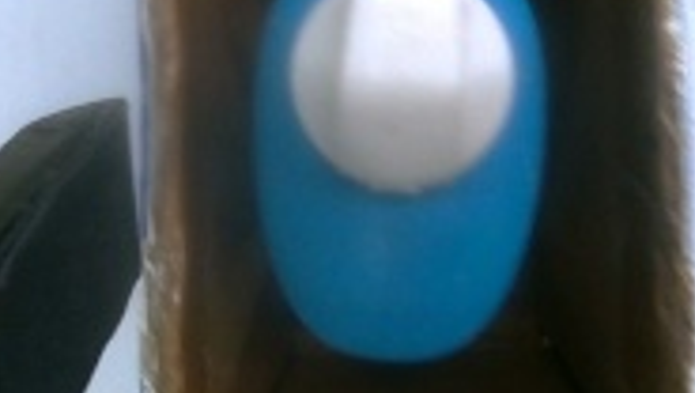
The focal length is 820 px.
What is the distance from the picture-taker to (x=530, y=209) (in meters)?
0.150

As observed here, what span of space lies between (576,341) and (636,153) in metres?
0.068

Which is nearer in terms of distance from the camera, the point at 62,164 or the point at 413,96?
the point at 62,164

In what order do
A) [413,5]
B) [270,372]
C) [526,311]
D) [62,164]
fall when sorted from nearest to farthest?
[62,164] → [413,5] → [270,372] → [526,311]

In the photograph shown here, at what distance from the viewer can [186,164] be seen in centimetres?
15.8

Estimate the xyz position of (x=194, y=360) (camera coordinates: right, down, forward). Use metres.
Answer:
(-0.029, 0.031, 0.160)

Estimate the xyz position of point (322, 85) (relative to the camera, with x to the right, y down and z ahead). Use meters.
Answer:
(-0.003, -0.016, 0.115)

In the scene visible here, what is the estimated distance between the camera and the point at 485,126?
11.8 cm

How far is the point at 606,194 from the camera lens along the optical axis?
0.179 m

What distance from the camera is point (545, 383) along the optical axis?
0.710 ft

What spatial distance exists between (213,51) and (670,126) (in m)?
0.098

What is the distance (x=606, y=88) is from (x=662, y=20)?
3.4 cm

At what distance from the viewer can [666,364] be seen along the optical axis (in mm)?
147

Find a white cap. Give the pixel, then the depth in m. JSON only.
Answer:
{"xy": [402, 73], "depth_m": 0.111}

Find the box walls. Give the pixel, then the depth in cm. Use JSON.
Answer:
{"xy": [202, 209], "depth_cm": 16.9}

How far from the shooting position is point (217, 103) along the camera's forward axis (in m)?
0.184

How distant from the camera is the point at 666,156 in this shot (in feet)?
0.473

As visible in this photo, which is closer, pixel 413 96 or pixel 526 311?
pixel 413 96

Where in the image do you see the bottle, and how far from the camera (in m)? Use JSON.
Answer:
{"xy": [398, 262], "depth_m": 0.139}

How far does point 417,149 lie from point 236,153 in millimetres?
93
